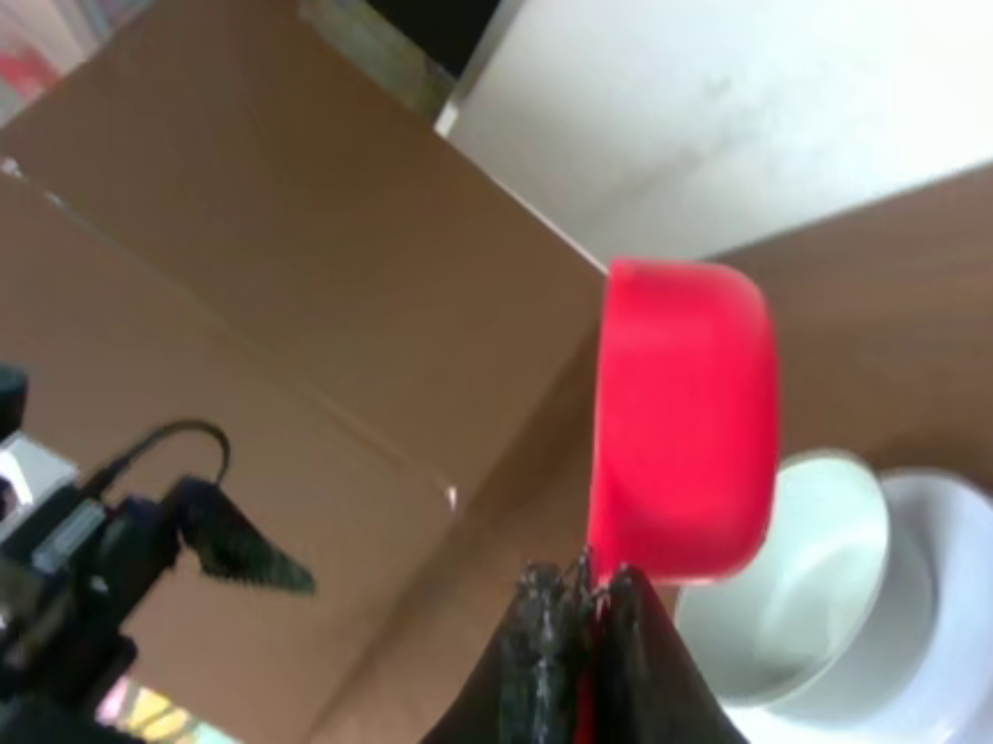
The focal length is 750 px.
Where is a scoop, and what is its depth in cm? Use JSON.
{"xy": [685, 367], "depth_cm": 10.7}
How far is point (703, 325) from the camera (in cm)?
11.0
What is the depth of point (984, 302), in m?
0.467
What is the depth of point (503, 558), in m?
0.816
